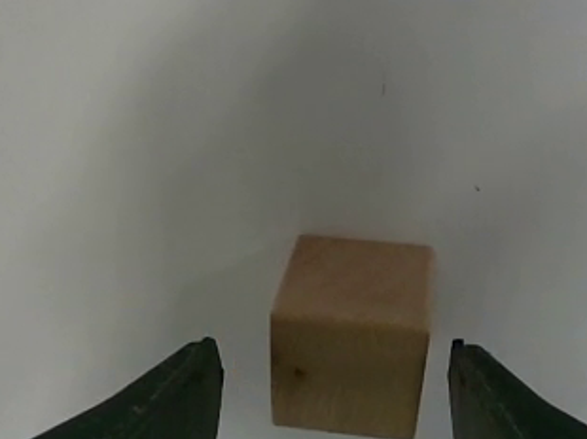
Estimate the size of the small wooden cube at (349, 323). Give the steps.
Physical span ≈ 4.0 cm
Opposite edges: (339, 432), (358, 238)
Span in pixels = √((358 − 339)² + (432 − 238)²) = 195 px
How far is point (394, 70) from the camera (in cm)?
14.0
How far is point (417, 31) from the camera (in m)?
0.135
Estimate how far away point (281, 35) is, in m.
0.138
